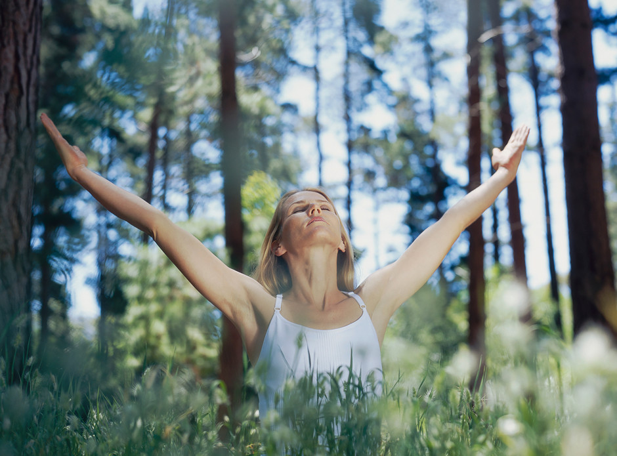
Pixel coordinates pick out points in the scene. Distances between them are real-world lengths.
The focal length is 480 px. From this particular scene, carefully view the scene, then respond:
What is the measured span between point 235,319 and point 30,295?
168cm

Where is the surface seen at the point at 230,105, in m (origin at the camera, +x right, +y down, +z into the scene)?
(-1.21, -1.90, 7.40)

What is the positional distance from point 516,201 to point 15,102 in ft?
35.7

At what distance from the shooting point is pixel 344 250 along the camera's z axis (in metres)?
2.69

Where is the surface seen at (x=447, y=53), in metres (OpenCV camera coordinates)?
(5.35, -6.69, 18.28)

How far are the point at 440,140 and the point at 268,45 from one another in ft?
28.9

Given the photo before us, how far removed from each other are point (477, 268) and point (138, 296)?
619 centimetres

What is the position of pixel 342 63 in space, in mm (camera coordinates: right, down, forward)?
(1350, -6455, 18688)

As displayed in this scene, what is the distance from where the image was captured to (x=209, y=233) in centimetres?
848

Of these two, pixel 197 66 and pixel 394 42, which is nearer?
pixel 197 66

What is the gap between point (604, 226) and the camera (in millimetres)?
4719

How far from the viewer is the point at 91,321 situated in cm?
564

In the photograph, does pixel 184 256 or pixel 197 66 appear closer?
pixel 184 256

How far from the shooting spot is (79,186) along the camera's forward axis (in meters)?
8.16

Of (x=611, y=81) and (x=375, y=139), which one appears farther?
(x=375, y=139)

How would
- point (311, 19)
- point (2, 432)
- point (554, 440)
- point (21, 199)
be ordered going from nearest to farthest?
1. point (554, 440)
2. point (2, 432)
3. point (21, 199)
4. point (311, 19)

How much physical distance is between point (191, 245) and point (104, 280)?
17.4 ft

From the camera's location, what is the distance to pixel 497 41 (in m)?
11.3

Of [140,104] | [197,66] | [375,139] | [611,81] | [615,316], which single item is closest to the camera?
[615,316]

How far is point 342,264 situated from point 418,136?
1842cm

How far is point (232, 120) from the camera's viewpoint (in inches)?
286

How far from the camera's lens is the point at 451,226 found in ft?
8.07

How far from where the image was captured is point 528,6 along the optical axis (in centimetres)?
1703
